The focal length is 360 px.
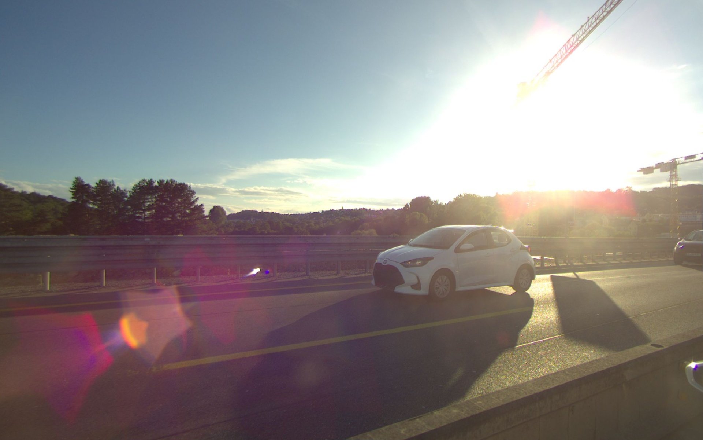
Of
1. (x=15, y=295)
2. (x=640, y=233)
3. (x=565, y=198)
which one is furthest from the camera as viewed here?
(x=640, y=233)

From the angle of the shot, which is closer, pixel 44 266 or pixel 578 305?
pixel 578 305

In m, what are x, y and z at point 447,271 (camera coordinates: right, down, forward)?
(1.87, 0.94, 7.23)

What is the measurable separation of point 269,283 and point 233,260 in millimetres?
1598

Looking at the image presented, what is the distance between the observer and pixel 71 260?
7.90m

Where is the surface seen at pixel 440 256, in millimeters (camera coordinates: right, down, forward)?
(1758, 671, 7344)

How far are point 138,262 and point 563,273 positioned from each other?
11864 millimetres

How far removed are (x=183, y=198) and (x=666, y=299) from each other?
8108cm

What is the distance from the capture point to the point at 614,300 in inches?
289

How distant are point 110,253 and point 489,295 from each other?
846 centimetres

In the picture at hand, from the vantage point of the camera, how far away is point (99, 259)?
8.17m

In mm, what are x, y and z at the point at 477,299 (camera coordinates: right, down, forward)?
(2446, 1453, 7167)

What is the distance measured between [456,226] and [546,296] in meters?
2.46

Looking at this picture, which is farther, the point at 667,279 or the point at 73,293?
the point at 667,279

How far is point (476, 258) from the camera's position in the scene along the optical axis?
7.58m

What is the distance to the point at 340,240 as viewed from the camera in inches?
433

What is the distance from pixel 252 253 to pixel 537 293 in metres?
6.99

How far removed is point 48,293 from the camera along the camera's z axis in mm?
6960

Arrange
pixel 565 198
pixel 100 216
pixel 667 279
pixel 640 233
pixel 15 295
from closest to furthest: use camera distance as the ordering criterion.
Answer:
pixel 15 295 → pixel 667 279 → pixel 565 198 → pixel 640 233 → pixel 100 216

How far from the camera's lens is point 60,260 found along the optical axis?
779 cm

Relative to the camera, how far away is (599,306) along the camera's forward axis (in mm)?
6838

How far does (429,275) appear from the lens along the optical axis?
741 cm
